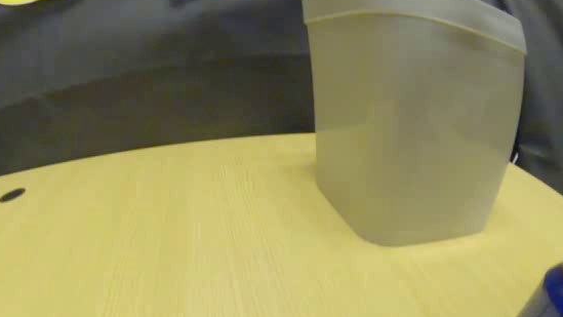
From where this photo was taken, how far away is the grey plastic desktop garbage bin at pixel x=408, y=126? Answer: About 0.294 metres.
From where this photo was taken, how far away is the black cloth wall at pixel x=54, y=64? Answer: About 0.611 metres.
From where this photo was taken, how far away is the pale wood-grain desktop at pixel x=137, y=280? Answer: About 0.276 metres.
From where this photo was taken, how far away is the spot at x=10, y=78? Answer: About 0.584 metres.
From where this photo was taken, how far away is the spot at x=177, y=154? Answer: About 0.672 metres.
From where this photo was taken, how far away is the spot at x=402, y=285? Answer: About 0.285 metres.
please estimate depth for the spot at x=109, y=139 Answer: About 0.703 metres.
